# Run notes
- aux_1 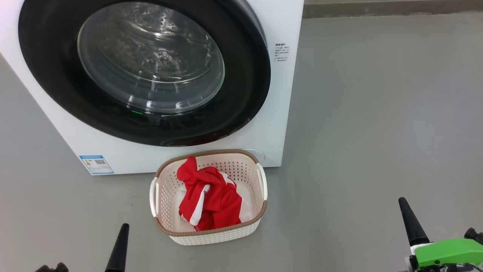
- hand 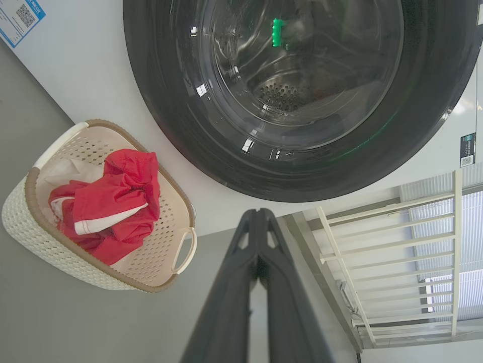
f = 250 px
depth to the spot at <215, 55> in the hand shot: 39.6 centimeters
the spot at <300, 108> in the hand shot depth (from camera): 41.6 centimeters
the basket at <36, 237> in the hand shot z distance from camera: 33.3 centimeters
